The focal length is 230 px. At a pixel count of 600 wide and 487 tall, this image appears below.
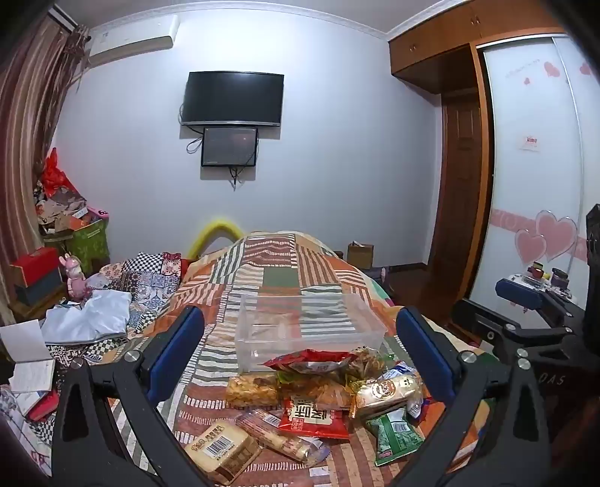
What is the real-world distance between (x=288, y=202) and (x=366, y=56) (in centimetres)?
161.4

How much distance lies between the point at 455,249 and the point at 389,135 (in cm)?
127.3

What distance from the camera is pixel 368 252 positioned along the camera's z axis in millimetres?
1710

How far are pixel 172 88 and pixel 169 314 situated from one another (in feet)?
5.488

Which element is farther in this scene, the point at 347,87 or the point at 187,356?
the point at 347,87

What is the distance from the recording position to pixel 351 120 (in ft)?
5.666

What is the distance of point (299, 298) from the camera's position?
0.606m

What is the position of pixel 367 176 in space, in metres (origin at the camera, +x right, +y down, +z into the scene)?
(0.589, -0.575, 1.912)

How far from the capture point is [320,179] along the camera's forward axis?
1.804 metres

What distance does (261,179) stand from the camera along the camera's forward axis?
5.489 ft

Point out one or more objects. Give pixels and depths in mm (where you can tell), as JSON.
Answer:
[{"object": "clear plastic bin", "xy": [311, 330]}, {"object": "patchwork bedspread", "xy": [277, 262], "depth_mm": 772}, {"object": "red pouch", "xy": [314, 415], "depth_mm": 220}]

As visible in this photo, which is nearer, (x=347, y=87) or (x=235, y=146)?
(x=235, y=146)

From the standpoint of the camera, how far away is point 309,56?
4.808 ft

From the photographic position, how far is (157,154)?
1379 mm

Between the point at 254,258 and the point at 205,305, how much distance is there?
0.265 metres

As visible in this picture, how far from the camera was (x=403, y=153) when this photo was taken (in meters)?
1.952

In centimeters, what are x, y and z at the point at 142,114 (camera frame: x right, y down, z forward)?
(-119.8, -96.9, 124.2)
